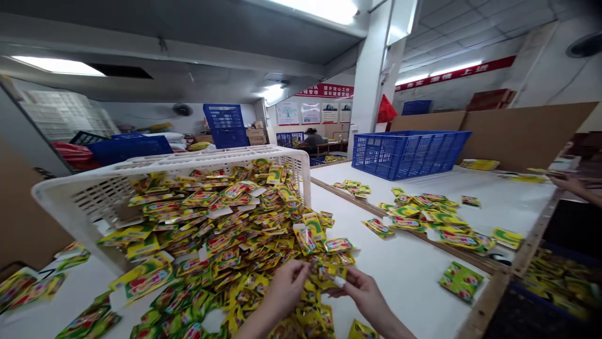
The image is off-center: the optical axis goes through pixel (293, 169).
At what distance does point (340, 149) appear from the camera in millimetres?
4628

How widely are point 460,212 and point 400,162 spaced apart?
1.574 ft

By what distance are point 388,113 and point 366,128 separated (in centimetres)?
29.3

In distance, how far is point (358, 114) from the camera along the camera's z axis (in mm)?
1868

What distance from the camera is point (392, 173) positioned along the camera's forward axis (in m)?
1.103

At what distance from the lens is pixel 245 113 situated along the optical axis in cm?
542.5

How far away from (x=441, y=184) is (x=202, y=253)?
4.394 feet

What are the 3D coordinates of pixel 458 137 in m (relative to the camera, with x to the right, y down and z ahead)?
(1.238, -0.318, 1.104)

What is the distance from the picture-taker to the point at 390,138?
3.392ft

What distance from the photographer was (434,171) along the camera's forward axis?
1255mm

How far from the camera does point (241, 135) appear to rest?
2.413m

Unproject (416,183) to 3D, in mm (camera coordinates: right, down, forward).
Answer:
(860, 129, 1031)

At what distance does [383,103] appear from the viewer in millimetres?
1679

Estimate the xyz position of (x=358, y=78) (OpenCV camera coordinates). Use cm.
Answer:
(72.2, -134.6, 165.3)

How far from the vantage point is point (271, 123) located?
5.051 meters
